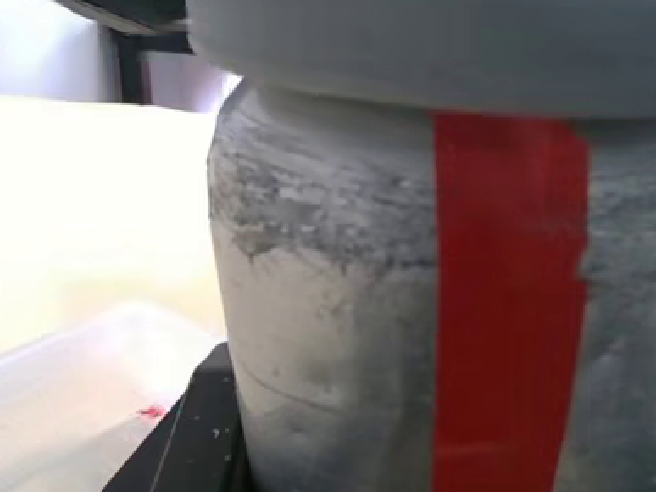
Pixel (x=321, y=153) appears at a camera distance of 2.2 in.
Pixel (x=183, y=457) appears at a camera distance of 2.5 in.
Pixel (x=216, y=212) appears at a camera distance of 2.4 in.
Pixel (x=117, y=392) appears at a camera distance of 10.9 in.
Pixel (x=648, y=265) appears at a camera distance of 2.1 in.
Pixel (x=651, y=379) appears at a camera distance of 2.1 in.
